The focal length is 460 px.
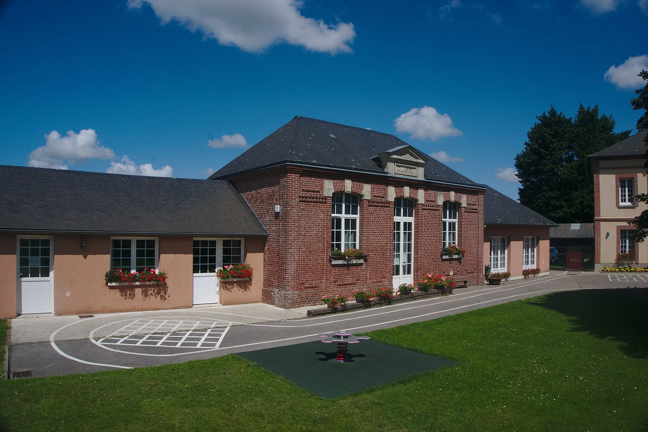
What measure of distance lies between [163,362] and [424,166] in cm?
1389

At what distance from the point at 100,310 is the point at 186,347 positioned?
474cm

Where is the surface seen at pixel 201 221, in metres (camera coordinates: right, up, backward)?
(-3.96, -0.19, -14.75)

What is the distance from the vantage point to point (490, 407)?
6.41m

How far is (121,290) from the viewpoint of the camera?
43.7 ft

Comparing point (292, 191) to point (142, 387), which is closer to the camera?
point (142, 387)

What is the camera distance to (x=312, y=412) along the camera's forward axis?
6.13 m

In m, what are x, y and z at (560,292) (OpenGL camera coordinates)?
(9.69, -3.12, -18.73)

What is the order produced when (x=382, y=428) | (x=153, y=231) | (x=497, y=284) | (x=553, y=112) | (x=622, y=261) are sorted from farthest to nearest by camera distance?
(x=553, y=112) → (x=622, y=261) → (x=497, y=284) → (x=153, y=231) → (x=382, y=428)

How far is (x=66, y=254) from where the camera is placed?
12.6 m

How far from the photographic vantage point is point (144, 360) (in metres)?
8.66

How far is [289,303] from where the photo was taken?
14438mm

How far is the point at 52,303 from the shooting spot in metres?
12.5

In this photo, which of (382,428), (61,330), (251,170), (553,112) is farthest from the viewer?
(553,112)

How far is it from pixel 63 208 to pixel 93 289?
8.06ft

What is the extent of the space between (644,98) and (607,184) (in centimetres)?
1975

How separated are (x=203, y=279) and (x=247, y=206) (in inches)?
126

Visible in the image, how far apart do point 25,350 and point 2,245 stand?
4.13 metres

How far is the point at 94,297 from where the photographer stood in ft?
42.3

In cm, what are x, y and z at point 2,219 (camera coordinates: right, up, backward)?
(-832, -8, -1184)

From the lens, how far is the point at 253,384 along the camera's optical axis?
7172mm

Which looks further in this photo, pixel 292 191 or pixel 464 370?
pixel 292 191

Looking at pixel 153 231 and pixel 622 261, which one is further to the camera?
pixel 622 261
